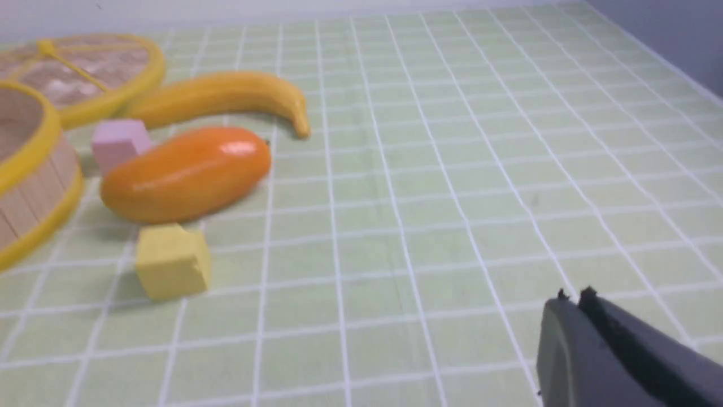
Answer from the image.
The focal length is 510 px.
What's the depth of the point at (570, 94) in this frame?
0.495 m

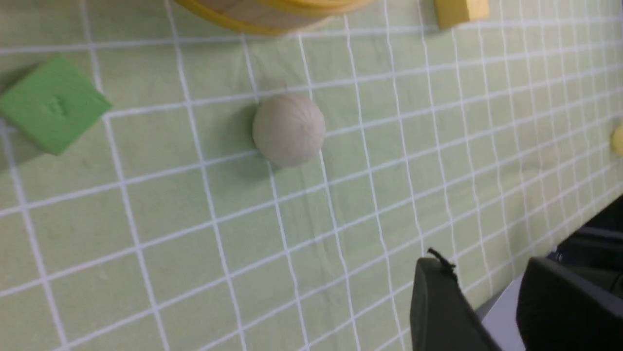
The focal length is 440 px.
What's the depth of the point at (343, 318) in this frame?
0.354 m

